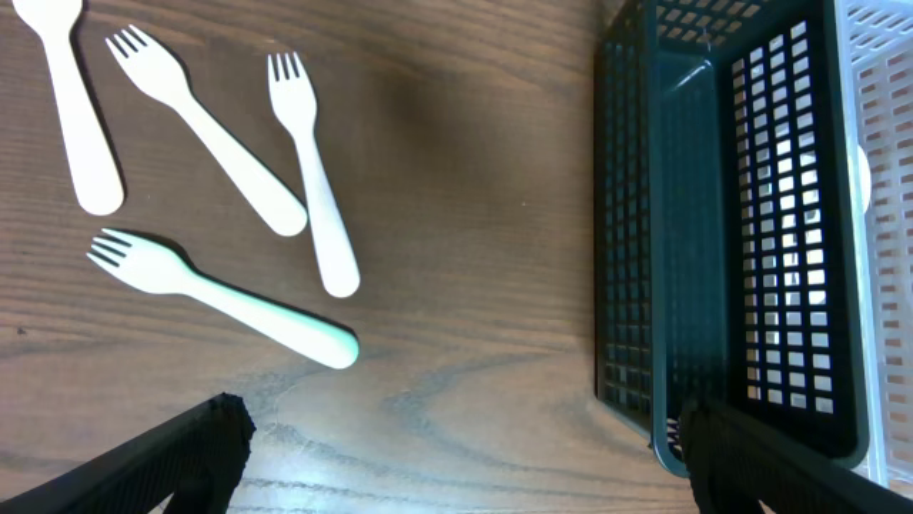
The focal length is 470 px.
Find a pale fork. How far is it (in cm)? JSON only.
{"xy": [293, 97], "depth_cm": 28.6}
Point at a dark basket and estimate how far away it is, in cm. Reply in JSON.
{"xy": [728, 304], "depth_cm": 32.7}
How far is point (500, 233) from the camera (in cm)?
30.6
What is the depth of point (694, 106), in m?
0.35
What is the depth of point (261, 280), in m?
0.27
